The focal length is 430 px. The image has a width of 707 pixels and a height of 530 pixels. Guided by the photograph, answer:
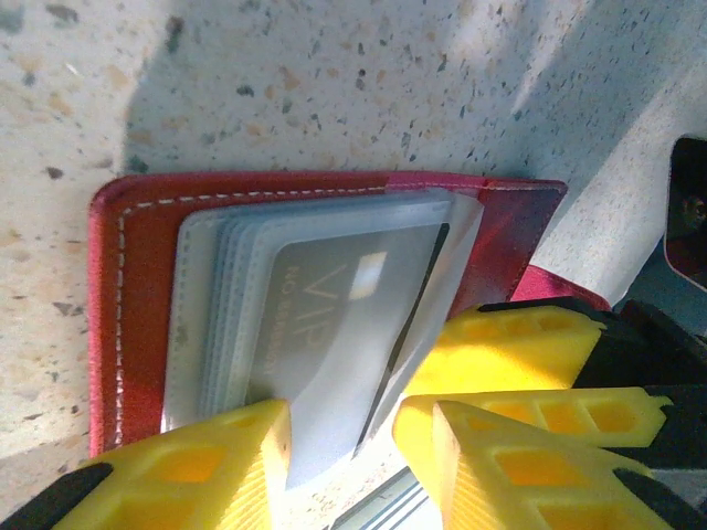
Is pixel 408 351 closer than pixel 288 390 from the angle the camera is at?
No

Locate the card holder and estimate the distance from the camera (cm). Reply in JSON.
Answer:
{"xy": [138, 276], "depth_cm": 6.5}

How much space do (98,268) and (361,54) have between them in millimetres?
56

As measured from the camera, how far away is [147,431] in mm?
80

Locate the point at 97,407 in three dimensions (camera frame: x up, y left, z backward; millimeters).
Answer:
(-24, 43, -71)

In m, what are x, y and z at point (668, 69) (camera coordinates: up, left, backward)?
(0.096, -0.155, -0.209)

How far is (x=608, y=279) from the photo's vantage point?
16.51 inches

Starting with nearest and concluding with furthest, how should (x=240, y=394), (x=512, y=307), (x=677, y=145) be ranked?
(x=240, y=394) < (x=677, y=145) < (x=512, y=307)

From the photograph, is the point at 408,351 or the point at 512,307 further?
the point at 512,307

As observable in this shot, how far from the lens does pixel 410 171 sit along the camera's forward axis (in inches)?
4.00

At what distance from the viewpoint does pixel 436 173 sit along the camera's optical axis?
10.6 centimetres

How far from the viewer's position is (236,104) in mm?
65

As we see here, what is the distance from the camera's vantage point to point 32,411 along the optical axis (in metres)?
0.067

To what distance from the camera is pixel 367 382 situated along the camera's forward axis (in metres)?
0.120

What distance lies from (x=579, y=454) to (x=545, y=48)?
0.106 meters

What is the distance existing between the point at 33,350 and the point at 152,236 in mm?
24

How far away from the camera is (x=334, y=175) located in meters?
0.084

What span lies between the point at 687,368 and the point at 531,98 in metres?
0.090
